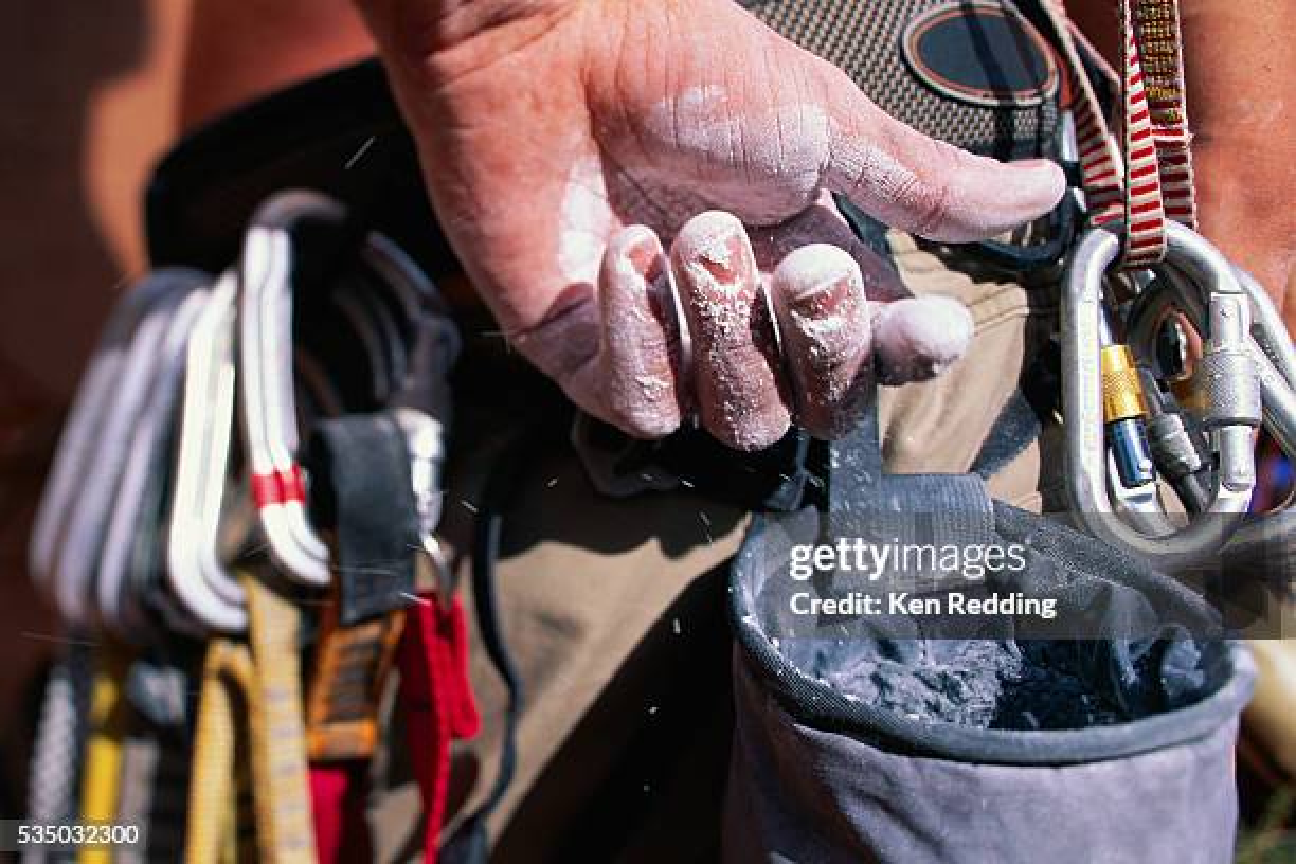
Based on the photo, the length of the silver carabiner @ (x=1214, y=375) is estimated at 103mm.
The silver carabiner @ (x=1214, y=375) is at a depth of 546mm.
